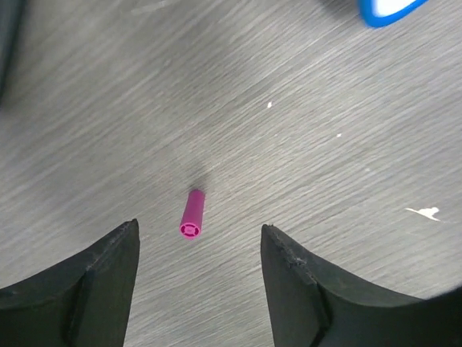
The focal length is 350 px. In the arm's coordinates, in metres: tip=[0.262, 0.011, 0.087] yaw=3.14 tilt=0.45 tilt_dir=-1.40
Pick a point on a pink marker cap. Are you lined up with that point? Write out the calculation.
Pink marker cap: pixel (192, 214)
Going straight down, the gripper lands at: (210, 165)
Error right in the picture ~ -0.008 m
Error up in the picture ~ -0.019 m
Picture right, in the arm's axes = (cos(yaw), sin(yaw)) = (cos(3.14), sin(3.14)) = (-1.000, 0.002)
Picture up, in the arm's axes = (-sin(yaw), cos(yaw)) = (-0.002, -1.000)
Move = error right * picture right + error up * picture up = -0.008 * (-1.000, 0.002) + (-0.019) * (-0.002, -1.000) = (0.008, 0.019) m
Goal = tip + move = (0.262, 0.011) + (0.008, 0.019) = (0.270, 0.030) m
Length of the move = sqrt(0.008**2 + 0.019**2) = 0.021 m
Lined up (within 0.02 m)? 0.021 >= 0.02, so no
